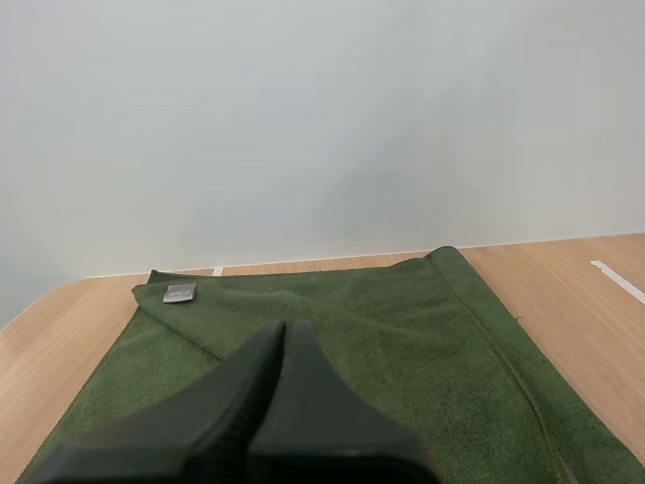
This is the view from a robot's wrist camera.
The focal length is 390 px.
1. Please determine how far apart the spot at column 118, row 163 and the spot at column 48, row 362 are. I need it in m. Number only.
0.217
2. camera to the spot at column 585, row 362 distance pls
I need it in m. Number only.
0.308
3. camera to the spot at column 48, row 362 distance pls
I need it in m. Number only.
0.364
4. Report the depth value at the spot at column 256, row 58. I need it in m. Number only.
0.396
